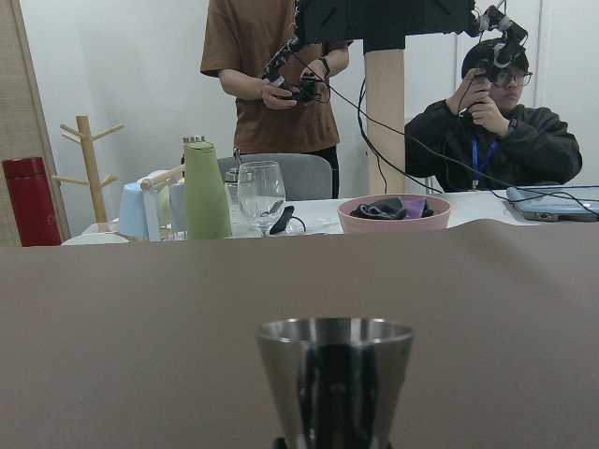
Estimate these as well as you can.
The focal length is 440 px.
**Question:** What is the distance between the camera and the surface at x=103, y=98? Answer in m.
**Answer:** 2.443

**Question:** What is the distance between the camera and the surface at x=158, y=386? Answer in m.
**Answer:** 0.301

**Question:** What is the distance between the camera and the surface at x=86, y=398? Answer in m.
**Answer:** 0.295

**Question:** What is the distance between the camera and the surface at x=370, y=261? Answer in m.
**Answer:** 0.498

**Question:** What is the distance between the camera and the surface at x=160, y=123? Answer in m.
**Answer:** 2.477

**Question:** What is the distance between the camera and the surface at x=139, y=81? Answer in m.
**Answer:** 2.412

